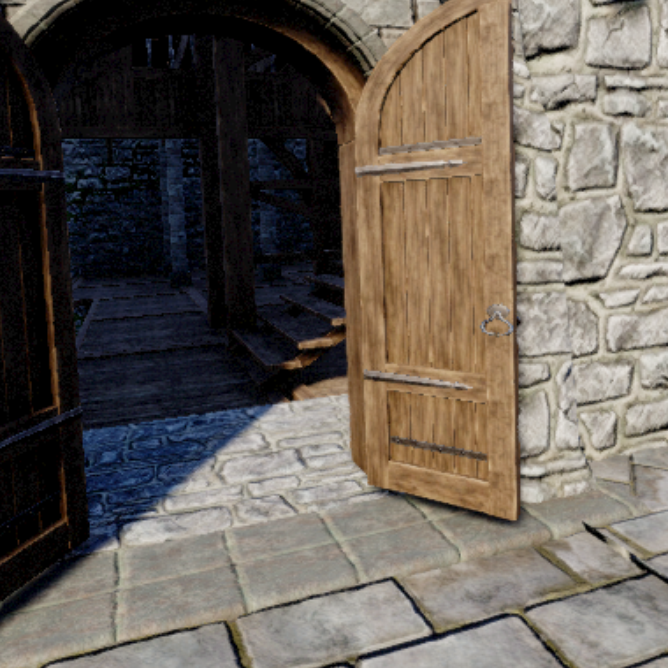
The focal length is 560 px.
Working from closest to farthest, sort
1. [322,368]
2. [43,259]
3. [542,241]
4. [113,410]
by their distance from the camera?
[43,259] → [542,241] → [113,410] → [322,368]

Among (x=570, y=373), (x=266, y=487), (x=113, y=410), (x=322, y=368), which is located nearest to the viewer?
(x=570, y=373)

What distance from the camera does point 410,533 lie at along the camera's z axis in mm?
3101

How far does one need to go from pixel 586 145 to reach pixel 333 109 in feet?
5.27

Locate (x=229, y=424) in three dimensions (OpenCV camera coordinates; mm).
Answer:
(-863, 703, 4688)

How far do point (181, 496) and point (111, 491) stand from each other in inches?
18.7

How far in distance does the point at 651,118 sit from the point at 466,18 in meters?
1.74

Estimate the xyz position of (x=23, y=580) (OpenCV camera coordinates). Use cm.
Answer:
(-136, 106, 257)

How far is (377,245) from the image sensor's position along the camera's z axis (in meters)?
3.08

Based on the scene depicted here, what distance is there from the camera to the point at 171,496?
3.54 m

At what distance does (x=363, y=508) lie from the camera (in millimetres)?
3346

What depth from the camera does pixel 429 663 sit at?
2.32 metres

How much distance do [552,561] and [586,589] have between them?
24 centimetres

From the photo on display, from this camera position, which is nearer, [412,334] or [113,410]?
[412,334]

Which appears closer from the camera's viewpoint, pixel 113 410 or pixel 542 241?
pixel 542 241

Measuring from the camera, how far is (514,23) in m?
3.02

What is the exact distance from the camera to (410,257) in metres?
3.04

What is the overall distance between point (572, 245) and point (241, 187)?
4.28m

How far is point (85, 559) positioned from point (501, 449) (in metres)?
2.14

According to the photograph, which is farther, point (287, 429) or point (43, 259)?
point (287, 429)

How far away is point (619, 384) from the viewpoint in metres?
3.91

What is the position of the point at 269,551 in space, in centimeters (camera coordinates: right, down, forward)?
(-33, 105, 297)

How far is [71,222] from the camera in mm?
18515
